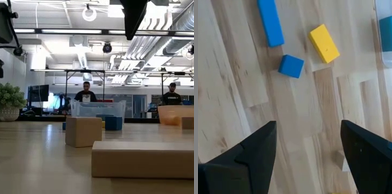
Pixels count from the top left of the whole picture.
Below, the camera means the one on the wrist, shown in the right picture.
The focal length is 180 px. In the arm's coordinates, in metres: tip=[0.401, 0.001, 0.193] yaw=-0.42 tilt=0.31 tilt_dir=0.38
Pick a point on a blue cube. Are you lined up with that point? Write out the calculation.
Blue cube: at (291, 66)
Where the gripper would land: (275, 92)
Error right in the picture ≈ 0.023 m
Error up in the picture ≈ 0.044 m
Picture right, in the arm's axes = (cos(yaw), sin(yaw)) = (cos(-0.42), sin(-0.42)) = (0.913, -0.408)
Picture up, in the arm's axes = (-sin(yaw), cos(yaw)) = (0.408, 0.913)
Move = error right * picture right + error up * picture up = 0.023 * (0.913, -0.408) + 0.044 * (0.408, 0.913) = (0.039, 0.031) m
Goal = tip + move = (0.401, 0.001) + (0.039, 0.031) = (0.440, 0.032) m
Distance to move = sqrt(0.039^2 + 0.031^2) = 0.050 m
Lined up (within 0.02 m)? 0.050 >= 0.02, so no
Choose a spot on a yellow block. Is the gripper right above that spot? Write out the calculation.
Yellow block: at (324, 43)
Where the gripper would land: (275, 92)
Error right in the picture ≈ 0.081 m
Error up in the picture ≈ 0.082 m
Picture right, in the arm's axes = (cos(yaw), sin(yaw)) = (cos(-0.42), sin(-0.42)) = (0.913, -0.408)
Picture up, in the arm's axes = (-sin(yaw), cos(yaw)) = (0.408, 0.913)
Move = error right * picture right + error up * picture up = 0.081 * (0.913, -0.408) + 0.082 * (0.408, 0.913) = (0.107, 0.042) m
Goal = tip + move = (0.401, 0.001) + (0.107, 0.042) = (0.508, 0.043) m
Distance to move = sqrt(0.107^2 + 0.042^2) = 0.115 m
Lined up (within 0.02 m)? 0.115 >= 0.02, so no
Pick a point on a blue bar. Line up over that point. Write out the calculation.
Blue bar: at (271, 21)
Where the gripper would land: (275, 92)
Error right in the picture ≈ -0.008 m
Error up in the picture ≈ 0.111 m
Picture right, in the arm's axes = (cos(yaw), sin(yaw)) = (cos(-0.42), sin(-0.42)) = (0.913, -0.408)
Picture up, in the arm's axes = (-sin(yaw), cos(yaw)) = (0.408, 0.913)
Move = error right * picture right + error up * picture up = -0.008 * (0.913, -0.408) + 0.111 * (0.408, 0.913) = (0.038, 0.105) m
Goal = tip + move = (0.401, 0.001) + (0.038, 0.105) = (0.439, 0.106) m
Distance to move = sqrt(0.038^2 + 0.105^2) = 0.112 m
Lined up to begin with (within 0.02 m)? 0.112 >= 0.02, so no
